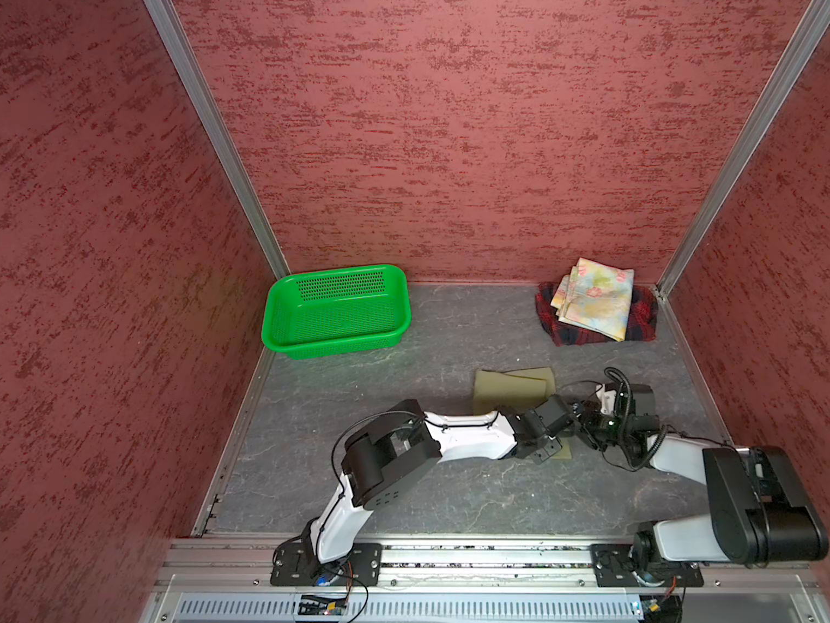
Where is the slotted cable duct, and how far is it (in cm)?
(626, 607), 71.8 cm
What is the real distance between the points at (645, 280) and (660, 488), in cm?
66.3
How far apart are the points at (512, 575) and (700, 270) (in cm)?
92.7
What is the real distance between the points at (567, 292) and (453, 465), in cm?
56.7
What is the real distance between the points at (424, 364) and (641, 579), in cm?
64.8
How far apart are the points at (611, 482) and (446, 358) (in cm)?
49.0
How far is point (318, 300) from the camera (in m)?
1.17
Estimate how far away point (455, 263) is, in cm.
120.8
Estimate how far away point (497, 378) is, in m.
0.98
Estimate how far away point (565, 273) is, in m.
1.21
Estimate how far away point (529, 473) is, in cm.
87.2
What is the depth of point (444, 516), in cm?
81.3
